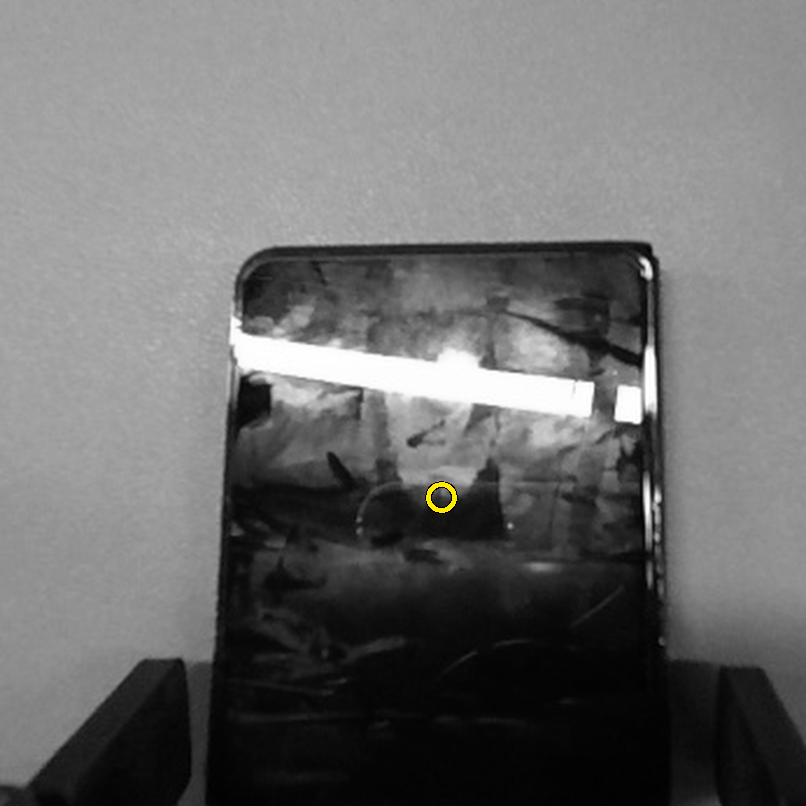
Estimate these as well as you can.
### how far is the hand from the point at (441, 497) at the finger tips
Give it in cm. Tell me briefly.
About 4.0 cm straight-line.

